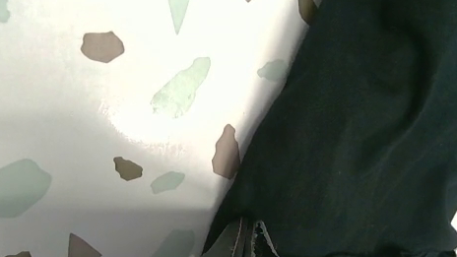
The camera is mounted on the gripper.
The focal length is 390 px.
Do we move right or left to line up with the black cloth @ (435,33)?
Right.

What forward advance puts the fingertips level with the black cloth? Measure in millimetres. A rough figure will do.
About 68 millimetres.

